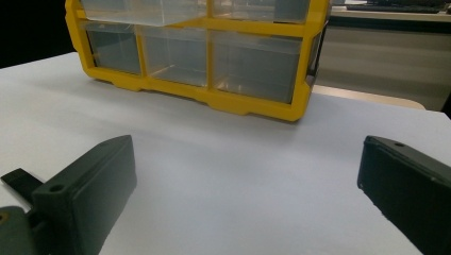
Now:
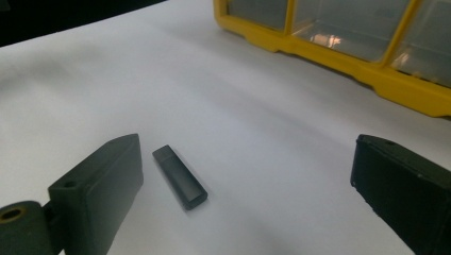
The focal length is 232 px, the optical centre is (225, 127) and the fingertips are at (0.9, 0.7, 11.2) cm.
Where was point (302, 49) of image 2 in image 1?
[157, 85]
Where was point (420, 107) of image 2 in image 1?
[236, 111]
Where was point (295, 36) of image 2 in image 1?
[151, 76]
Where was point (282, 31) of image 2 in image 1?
[140, 74]
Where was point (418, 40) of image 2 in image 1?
[233, 72]
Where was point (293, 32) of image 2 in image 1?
[148, 73]
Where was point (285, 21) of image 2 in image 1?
[140, 65]
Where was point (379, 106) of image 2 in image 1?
[211, 115]
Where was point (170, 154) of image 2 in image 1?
[22, 174]
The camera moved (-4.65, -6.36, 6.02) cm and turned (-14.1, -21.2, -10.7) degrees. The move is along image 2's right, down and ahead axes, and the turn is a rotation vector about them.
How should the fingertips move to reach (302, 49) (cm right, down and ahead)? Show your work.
Match in image 1: (157, 85)
Lens distortion: small
Without the rotation = (157, 85) rotated by (14.1, 21.2, 10.7) degrees = (258, 19)
Shift in x = 258 − 302 = -44 px
Pixels from centre = 258 − 225 = 33 px
Depth = (focal length × move right − pixels from centre × move ahead) / shift = (232 × (-4.65) − 33 × 6.02) / (-44) = (-1078.8 − 198.66) / (-44) = -1277.46 / (-44) = 29.0 cm
Right of the camera = (x − centre x) × depth / focal length = (302 − 225) × 29.0 / 232 = 9.6 cm
Down from the camera = (y − centre y) × depth / focal length = (49 − 127) × 29.0 / 232 = -9.8 cm
From the fingertips = (right, down, depth) − fingertips = (9.6, -9.8, 29.0) − (0.9, 0.7, 11.2) = (8.7, -10.5, 17.8) cm
Between the fingers? no
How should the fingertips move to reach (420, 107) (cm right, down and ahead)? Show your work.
Match in image 1: (236, 111)
Lens distortion: small
Without the rotation = (236, 111) rotated by (14.1, 21.2, 10.7) degrees = (340, 58)
Shift in x = 340 − 420 = -80 px
Pixels from centre = 340 − 225 = 115 px
Depth = (focal length × move right − pixels from centre × move ahead) / shift = (232 × (-4.65) − 115 × 6.02) / (-80) = (-1078.8 − 692.3) / (-80) = -1771.1 / (-80) = 22.1 cm
Right of the camera ≈ 18.8 cm
Down from the camera ≈ -1.9 cm
From the fingertips = (right, down, depth) − fingertips = (18.8, -1.9, 22.1) − (0.9, 0.7, 11.2) = (17.9, -2.6, 10.9) cm
Between the fingers? no
